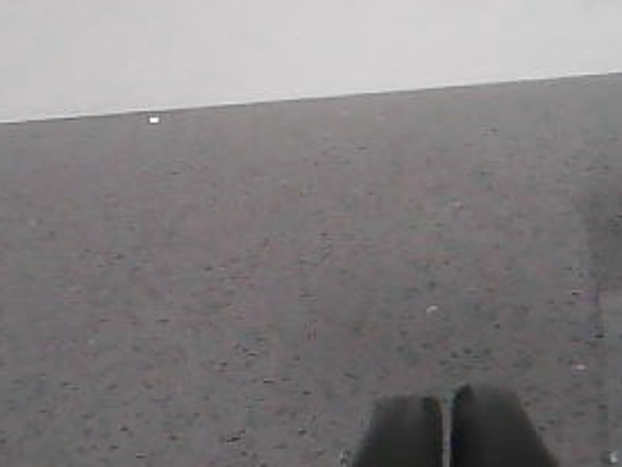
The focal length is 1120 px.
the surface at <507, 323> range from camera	0.37 meters
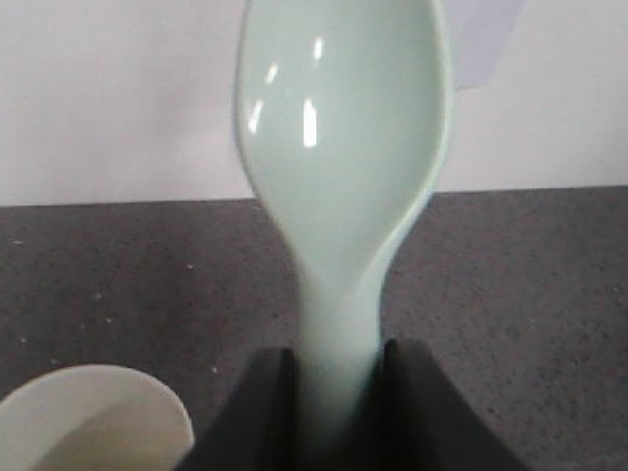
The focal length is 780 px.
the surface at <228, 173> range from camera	0.60 meters
